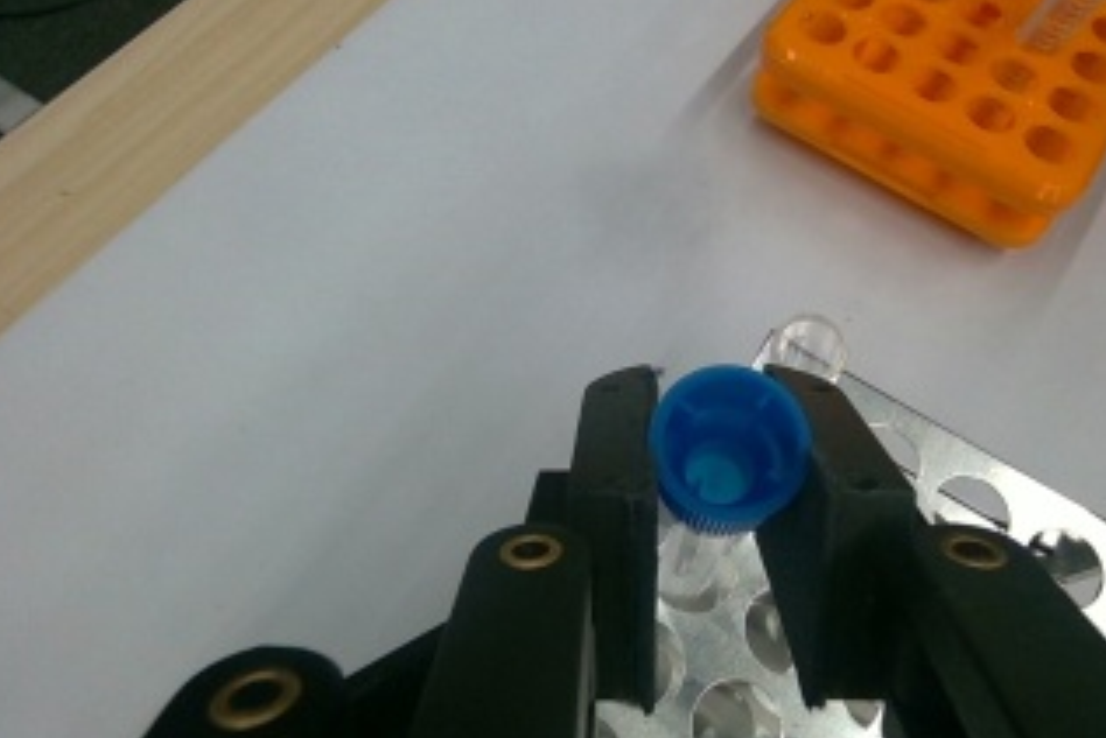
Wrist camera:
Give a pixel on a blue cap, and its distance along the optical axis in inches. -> (x=729, y=445), 4 inches
